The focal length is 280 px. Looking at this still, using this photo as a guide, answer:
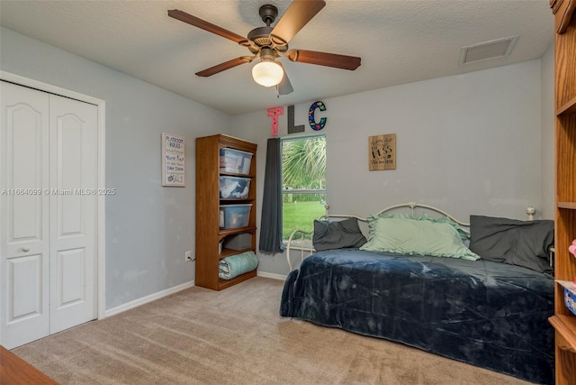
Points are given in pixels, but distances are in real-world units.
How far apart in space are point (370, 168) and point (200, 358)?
8.13 feet

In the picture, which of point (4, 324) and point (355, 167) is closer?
point (4, 324)

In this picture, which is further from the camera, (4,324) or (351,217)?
(351,217)

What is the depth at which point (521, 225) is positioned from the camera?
2.31 metres

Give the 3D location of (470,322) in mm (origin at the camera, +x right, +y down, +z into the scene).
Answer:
(1241, 882, 1873)

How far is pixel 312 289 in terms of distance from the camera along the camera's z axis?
2.46 m

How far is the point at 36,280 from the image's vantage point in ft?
7.16

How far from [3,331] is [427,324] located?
10.1 ft

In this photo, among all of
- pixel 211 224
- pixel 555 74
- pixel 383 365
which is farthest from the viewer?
pixel 211 224

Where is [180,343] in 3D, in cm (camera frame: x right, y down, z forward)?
(-83, 117, 213)

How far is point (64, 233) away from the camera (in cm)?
235

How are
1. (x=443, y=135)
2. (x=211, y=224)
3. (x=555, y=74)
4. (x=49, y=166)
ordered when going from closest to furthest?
(x=555, y=74) < (x=49, y=166) < (x=443, y=135) < (x=211, y=224)

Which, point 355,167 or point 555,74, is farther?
point 355,167

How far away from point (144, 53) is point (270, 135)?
6.00ft

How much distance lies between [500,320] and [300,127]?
276 cm

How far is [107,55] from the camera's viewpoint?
2.40 meters

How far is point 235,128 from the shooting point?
4.17 metres

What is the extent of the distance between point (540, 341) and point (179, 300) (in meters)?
3.04

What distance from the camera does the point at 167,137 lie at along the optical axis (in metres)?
3.17

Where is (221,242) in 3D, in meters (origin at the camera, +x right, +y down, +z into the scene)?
(-0.90, 0.68, 3.76)

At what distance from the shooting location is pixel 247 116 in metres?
4.07

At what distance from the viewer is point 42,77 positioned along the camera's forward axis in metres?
2.21

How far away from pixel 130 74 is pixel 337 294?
2917 mm
